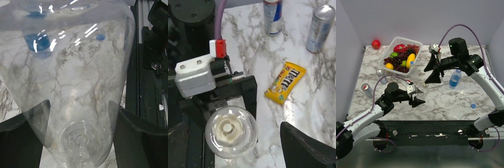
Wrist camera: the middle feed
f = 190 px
The yellow sweet packet at (285, 82) is roughly 53 millimeters across.
From the yellow sweet packet at (285, 82) to the pale whitish cap at (227, 127) it is 365 millimeters.
The distance from the camera to the pale whitish cap at (227, 127) is 187 millimeters.
